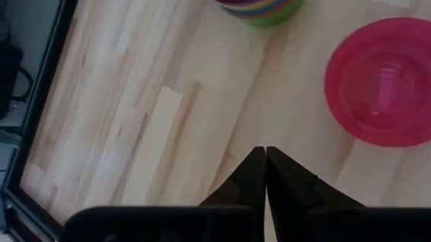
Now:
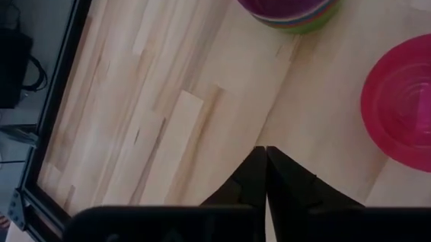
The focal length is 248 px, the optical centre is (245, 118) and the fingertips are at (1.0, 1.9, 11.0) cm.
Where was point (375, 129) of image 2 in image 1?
[340, 113]
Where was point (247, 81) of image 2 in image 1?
[224, 74]
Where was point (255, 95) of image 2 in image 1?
[231, 87]
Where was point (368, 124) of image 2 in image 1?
[332, 107]
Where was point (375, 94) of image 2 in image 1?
[340, 81]
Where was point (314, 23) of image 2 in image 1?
[281, 14]
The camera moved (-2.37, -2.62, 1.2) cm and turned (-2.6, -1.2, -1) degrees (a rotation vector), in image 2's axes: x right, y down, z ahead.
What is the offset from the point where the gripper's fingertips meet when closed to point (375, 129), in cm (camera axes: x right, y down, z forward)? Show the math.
Same point in image 1: (340, 113)
Lens distortion: small
With the camera's turn undone = (340, 113) rotated by (2.6, 1.2, 1) degrees = (346, 103)
Parallax in x = 346 - 375 = -29 px
Pixels from centre = 346 - 245 = 101 px
Depth = (focal length * move right - pixels from centre * move ahead) / parallax = (248 * (-2.37) - 101 * 1.2) / (-29) = (-587.76 - 121.2) / (-29) = -708.96 / (-29) = 24.4 cm
Right of the camera = (x - centre x) * depth / focal length = (375 - 245) * 24.4 / 248 = 12.8 cm
Down from the camera = (y - centre y) * depth / focal length = (129 - 118) * 24.4 / 248 = 1.1 cm
From the fingertips = (right, down, depth) - fingertips = (12.8, 1.1, 24.4) - (1.0, 1.9, 11.0) = (11.8, -0.8, 13.4) cm
Would closing now pinch that exact spot? no
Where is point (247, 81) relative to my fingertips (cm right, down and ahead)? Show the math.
Same point in image 1: (224, 74)
Lens distortion: small
With the camera's turn undone = (224, 74) rotated by (2.6, 1.2, 1) degrees = (230, 62)
Parallax in y = 62 - 81 = -19 px
Pixels from centre = 62 - 118 = -56 px
Depth = (focal length * move down - pixels from centre * move ahead) / parallax = (248 * (-2.62) - (-56) * 1.2) / (-19) = (-649.76 - (-67.2)) / (-19) = -582.56 / (-19) = 30.7 cm
Right of the camera = (x - centre x) * depth / focal length = (247 - 245) * 30.7 / 248 = 0.2 cm
Down from the camera = (y - centre y) * depth / focal length = (81 - 118) * 30.7 / 248 = -4.6 cm
From the fingertips = (right, down, depth) - fingertips = (0.2, -4.6, 30.7) - (1.0, 1.9, 11.0) = (-0.8, -6.5, 19.7) cm
Would closing now pinch that exact spot? no
